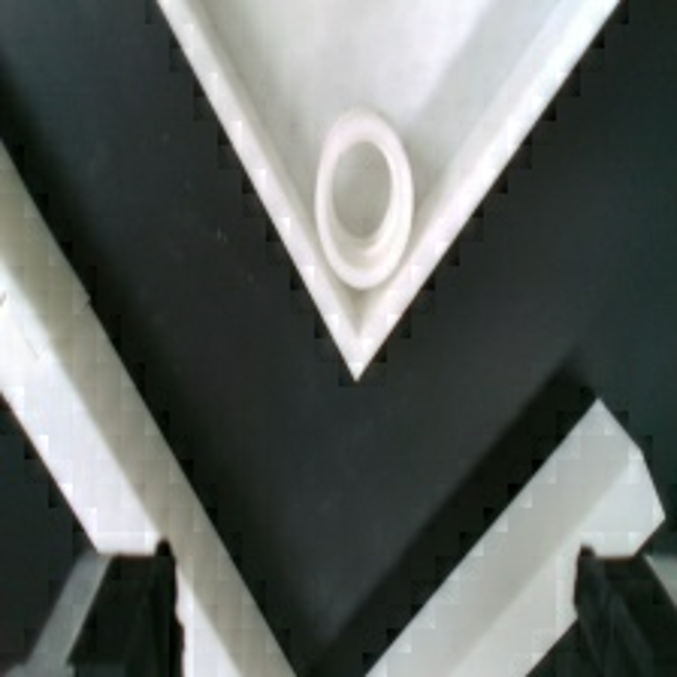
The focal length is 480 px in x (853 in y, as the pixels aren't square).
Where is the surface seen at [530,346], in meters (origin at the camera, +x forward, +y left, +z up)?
(0.198, -0.077, -0.003)

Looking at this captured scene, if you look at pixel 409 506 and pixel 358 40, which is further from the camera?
pixel 409 506

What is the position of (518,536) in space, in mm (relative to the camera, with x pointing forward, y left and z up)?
(199, -73, -47)

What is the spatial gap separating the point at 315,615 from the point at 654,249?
0.546 ft

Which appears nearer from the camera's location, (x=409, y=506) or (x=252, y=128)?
(x=252, y=128)

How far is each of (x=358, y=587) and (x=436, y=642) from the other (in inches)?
1.42

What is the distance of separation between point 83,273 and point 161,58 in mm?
57

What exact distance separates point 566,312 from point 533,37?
64mm

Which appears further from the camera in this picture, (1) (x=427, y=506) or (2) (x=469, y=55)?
(1) (x=427, y=506)

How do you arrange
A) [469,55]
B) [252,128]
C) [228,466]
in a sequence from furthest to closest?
[228,466], [469,55], [252,128]

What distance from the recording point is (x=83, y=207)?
182 mm

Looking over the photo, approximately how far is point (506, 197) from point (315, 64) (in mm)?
79

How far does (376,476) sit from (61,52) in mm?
151

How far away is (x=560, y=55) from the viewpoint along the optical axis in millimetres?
151

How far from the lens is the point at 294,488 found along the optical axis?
0.20 m

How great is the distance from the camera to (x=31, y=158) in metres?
0.18

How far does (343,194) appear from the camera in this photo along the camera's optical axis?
0.18 metres

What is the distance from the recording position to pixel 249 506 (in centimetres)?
20.5

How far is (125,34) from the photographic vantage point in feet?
0.57

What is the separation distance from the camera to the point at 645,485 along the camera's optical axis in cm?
18.1

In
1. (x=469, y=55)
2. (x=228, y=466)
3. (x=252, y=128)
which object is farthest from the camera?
(x=228, y=466)

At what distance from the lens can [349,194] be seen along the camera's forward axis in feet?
0.60

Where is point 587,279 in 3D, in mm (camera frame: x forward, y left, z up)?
(194, -99, 12)
